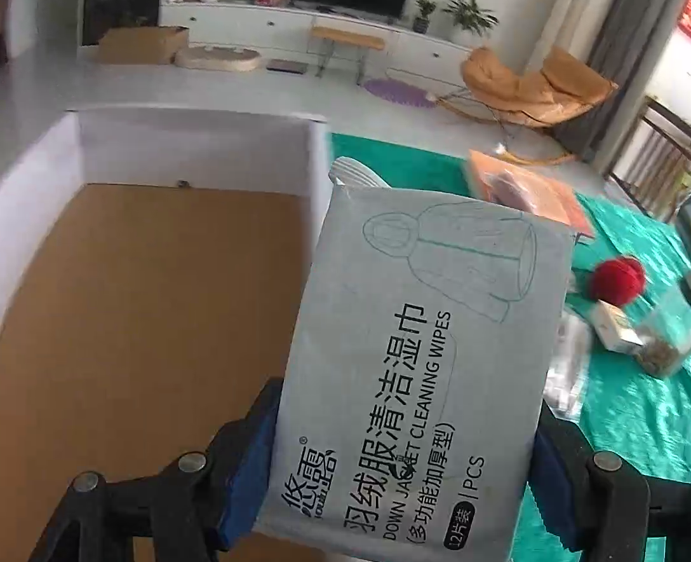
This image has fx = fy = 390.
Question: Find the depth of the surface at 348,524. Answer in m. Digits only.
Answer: 0.10

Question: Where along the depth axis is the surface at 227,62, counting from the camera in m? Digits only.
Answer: 2.19

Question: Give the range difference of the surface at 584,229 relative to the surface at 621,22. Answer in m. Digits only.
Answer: -1.24

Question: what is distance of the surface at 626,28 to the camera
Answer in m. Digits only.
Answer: 1.74

